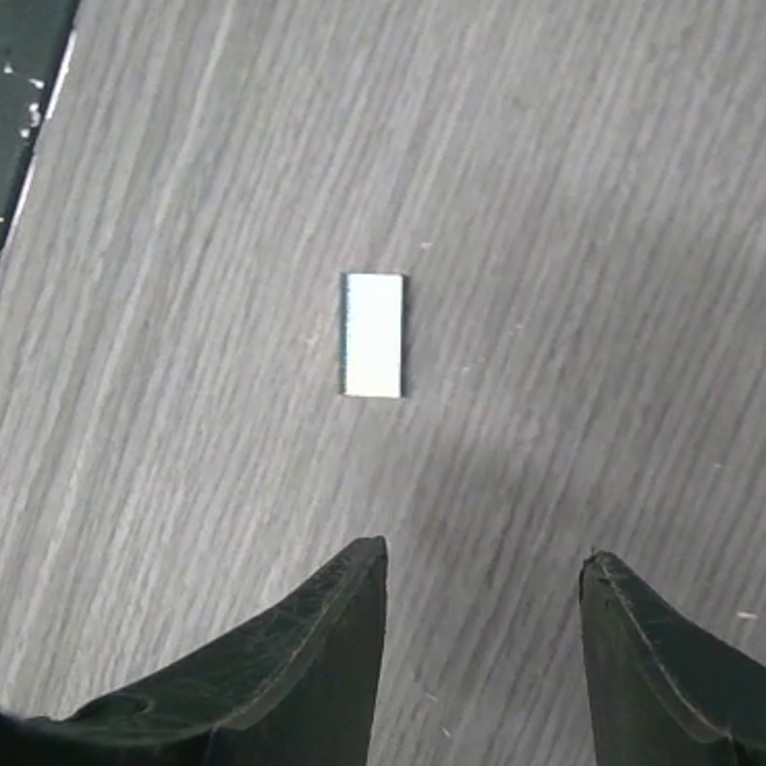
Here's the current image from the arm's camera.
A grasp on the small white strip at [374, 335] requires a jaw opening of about 0.013 m.
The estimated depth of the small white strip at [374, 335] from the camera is 0.168 m.
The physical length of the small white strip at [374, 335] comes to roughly 0.025 m.
